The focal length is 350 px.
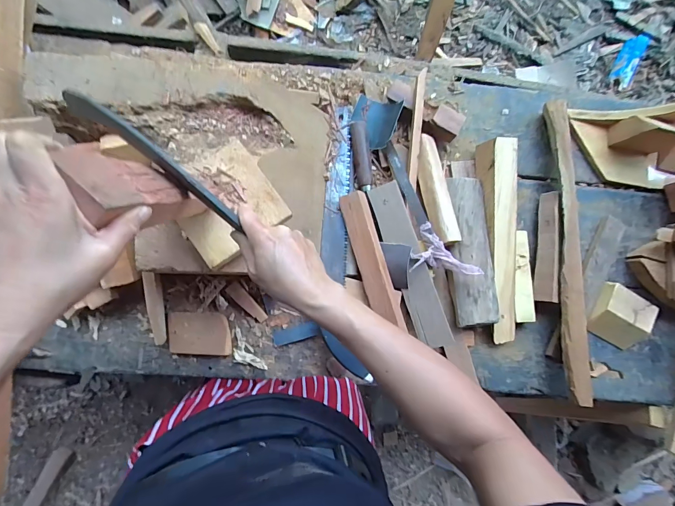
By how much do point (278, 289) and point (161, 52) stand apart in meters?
0.616

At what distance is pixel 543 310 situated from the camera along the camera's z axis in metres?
0.715

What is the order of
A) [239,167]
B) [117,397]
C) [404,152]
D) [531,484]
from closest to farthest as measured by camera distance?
[531,484] → [239,167] → [404,152] → [117,397]

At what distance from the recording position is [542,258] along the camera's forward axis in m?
0.701

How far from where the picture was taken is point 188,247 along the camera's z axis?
19.72 inches

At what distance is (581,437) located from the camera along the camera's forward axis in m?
1.347

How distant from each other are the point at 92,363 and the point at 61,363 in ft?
0.180

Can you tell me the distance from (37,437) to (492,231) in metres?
1.587

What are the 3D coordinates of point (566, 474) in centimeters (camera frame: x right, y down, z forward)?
(86.2, 83.3, 130.2)

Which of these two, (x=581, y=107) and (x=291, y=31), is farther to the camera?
(x=291, y=31)

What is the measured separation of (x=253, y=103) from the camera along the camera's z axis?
53.8cm

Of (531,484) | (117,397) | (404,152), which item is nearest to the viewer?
(531,484)

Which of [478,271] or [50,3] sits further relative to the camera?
[50,3]

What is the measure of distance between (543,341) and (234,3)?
146.3 centimetres

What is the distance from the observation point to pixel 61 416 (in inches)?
47.66

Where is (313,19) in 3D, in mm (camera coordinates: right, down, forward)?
(-89, -873, 1293)

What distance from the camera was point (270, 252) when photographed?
1.197ft

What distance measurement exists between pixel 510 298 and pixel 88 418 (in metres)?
1.418

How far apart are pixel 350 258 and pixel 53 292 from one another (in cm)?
46.9

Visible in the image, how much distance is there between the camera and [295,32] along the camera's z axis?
129.4 cm

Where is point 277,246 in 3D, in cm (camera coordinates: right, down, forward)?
(-6.3, -0.7, 36.8)

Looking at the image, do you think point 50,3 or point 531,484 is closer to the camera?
point 531,484

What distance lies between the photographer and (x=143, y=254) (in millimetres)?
500
